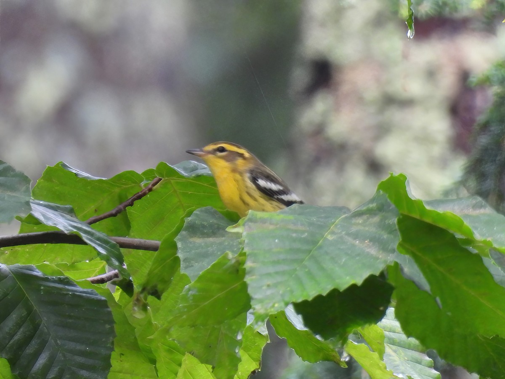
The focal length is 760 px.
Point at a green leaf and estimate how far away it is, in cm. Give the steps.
Location: (314, 251)
Edge pixels: (246, 272), (394, 225)
Apparent size = √((394 - 246)² + (272 - 225)²) = 155 px
Physical size ≈ 9.2 cm
Depth = focal length · physical size / apparent size = 760 · 9.2 / 155 = 45.1 cm
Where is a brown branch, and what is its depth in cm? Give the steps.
Location: (123, 204)
Edge pixels: (89, 224), (161, 179)
Apparent size = √((161 - 89)² + (224 - 179)²) = 85 px
Physical size ≈ 7.2 cm
Depth = focal length · physical size / apparent size = 760 · 7.2 / 85 = 64.4 cm
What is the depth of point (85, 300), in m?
0.55
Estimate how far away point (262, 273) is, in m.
0.44
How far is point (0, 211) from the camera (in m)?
0.51
